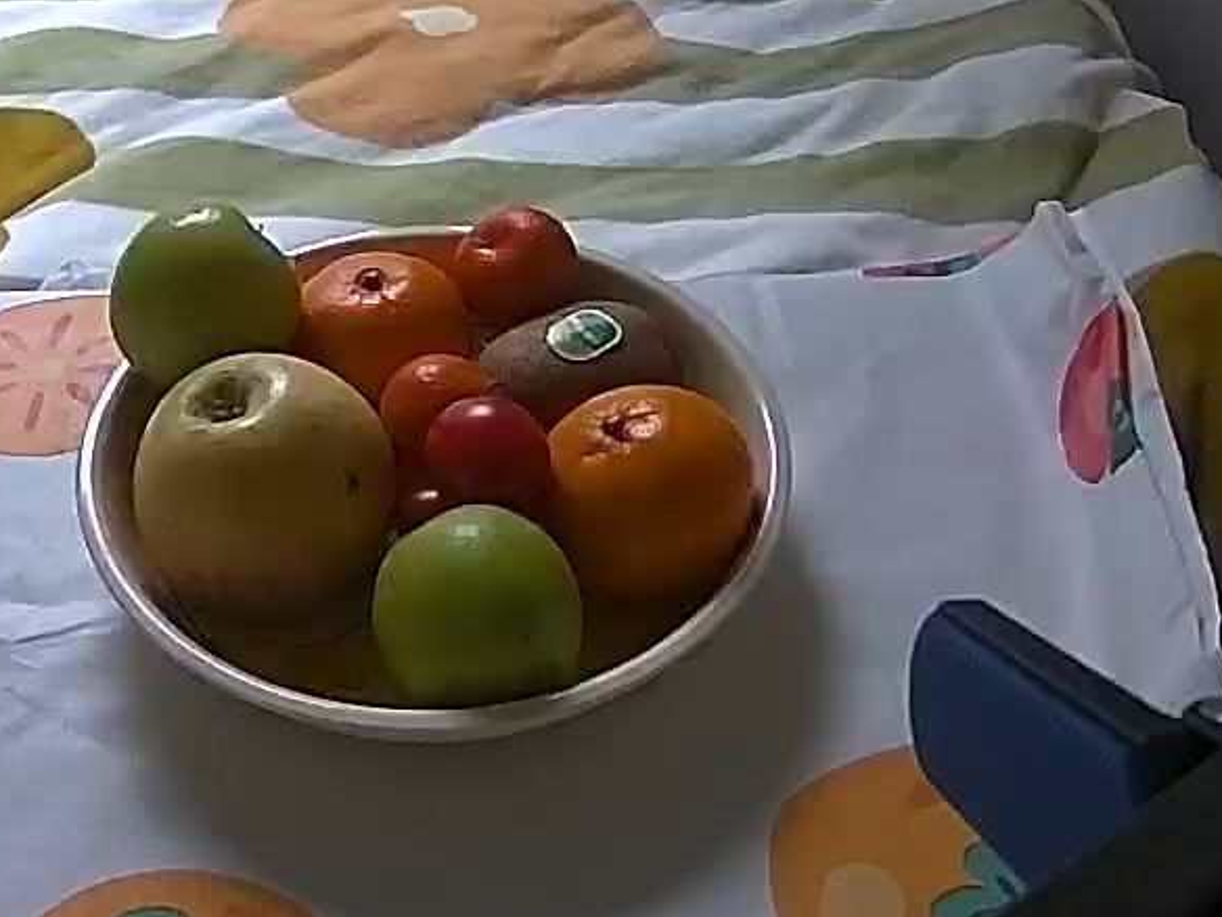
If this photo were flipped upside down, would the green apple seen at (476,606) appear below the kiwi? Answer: no
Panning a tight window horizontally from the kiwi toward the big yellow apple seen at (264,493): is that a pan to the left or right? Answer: left
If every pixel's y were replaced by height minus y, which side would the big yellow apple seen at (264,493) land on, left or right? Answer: left
